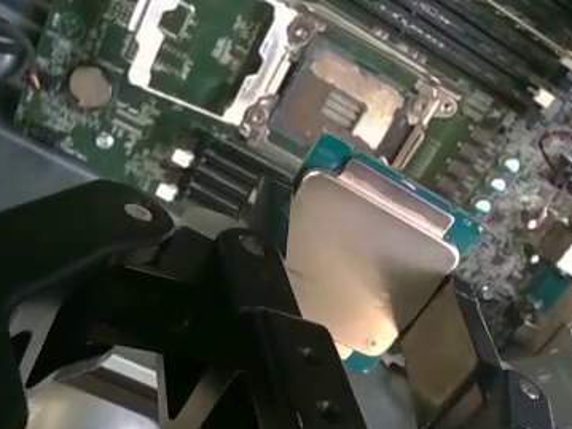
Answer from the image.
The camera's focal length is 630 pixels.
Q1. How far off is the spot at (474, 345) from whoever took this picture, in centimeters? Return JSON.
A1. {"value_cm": 12.5}

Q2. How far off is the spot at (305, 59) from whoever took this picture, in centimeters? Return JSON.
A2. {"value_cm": 31.9}

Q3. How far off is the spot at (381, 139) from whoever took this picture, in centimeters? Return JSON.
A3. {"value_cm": 33.2}

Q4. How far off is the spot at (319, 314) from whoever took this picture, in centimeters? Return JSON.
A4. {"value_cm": 15.2}

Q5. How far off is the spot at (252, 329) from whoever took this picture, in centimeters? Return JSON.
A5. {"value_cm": 8.8}

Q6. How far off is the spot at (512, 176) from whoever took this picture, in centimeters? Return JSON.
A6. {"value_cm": 33.5}

